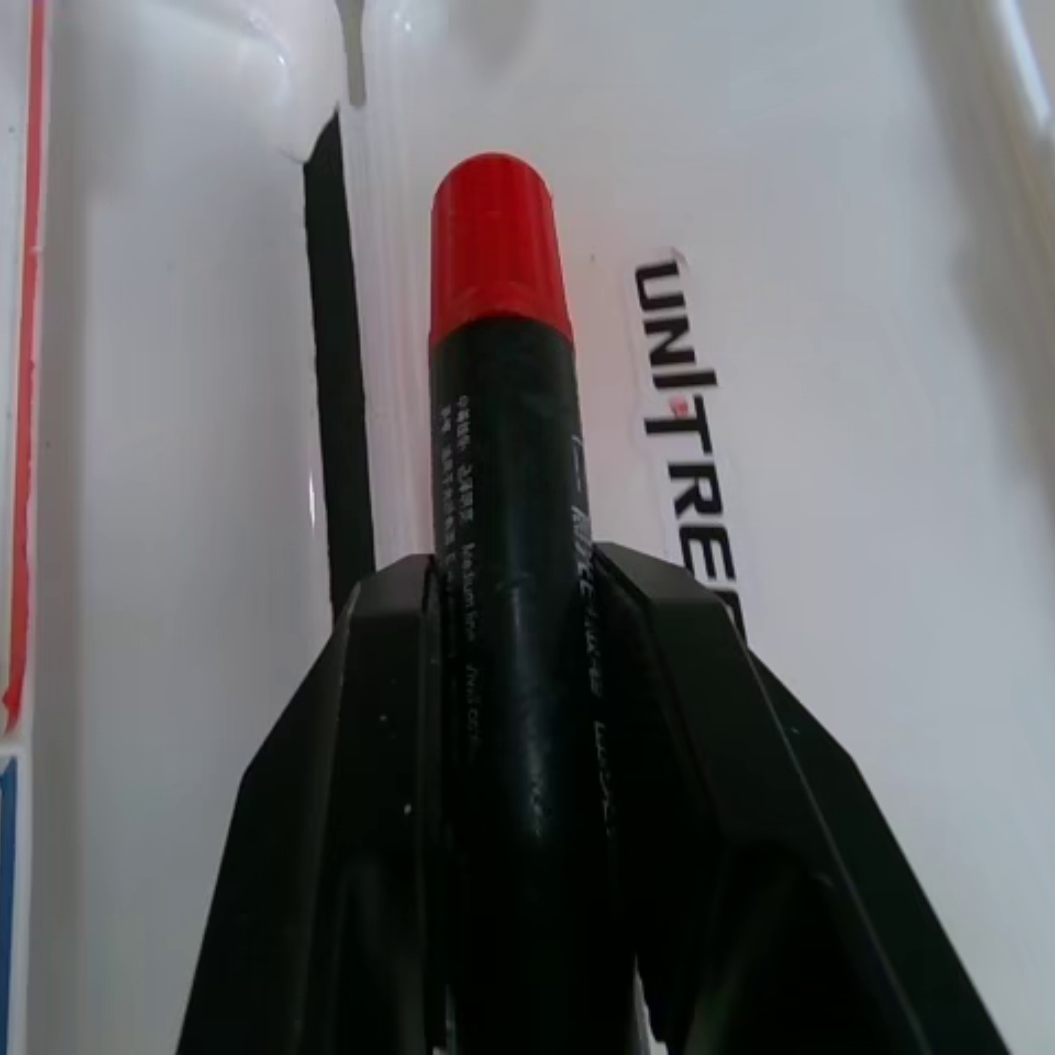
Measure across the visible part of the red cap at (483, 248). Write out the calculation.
Actual size ≈ 1.7 cm
Edge pixels: (431, 251), (556, 245)
Size in pixels = √((556 − 431)² + (251 − 245)²) = 125 px
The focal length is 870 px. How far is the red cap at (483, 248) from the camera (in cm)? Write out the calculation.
Depth = focal length × actual size ÷ size in pixels = 870 × 1.7 ÷ 125 = 11.8 cm
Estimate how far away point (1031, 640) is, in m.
0.094
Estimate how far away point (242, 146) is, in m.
0.162
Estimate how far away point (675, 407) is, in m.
0.114
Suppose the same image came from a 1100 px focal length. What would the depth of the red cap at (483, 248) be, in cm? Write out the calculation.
Depth = focal length × actual size ÷ size in pixels = 1100 × 1.7 ÷ 125 = 15.0 cm
